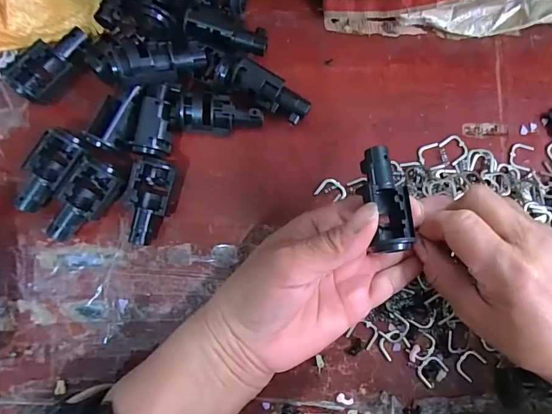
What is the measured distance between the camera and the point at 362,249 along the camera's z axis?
181 millimetres

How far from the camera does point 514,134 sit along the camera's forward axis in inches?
10.68

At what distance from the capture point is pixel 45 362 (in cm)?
26.9

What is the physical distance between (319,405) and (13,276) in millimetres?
206

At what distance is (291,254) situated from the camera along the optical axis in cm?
18.2

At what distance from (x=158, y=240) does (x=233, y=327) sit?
104 mm

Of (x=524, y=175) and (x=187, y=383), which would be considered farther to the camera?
(x=524, y=175)

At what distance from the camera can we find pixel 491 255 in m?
0.17

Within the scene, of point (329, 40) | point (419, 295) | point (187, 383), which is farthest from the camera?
point (329, 40)

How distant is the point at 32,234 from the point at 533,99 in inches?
14.00

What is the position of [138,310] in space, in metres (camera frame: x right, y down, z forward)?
(-0.084, 0.066, 0.270)

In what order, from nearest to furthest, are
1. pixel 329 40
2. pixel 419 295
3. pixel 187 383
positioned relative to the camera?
pixel 187 383
pixel 419 295
pixel 329 40

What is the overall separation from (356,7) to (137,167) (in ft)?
0.57

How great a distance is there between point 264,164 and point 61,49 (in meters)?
0.14

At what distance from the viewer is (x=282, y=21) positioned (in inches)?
11.40

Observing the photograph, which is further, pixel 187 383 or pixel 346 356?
pixel 346 356

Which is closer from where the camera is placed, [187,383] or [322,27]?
[187,383]

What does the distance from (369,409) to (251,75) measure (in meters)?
0.23

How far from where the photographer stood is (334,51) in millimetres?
286

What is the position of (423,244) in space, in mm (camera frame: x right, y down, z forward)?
(85, 22, 219)

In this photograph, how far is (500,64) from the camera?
0.912 feet

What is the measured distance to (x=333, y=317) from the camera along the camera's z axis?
211 mm

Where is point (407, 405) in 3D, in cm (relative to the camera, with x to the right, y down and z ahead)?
(8.8, 13.2, 25.2)
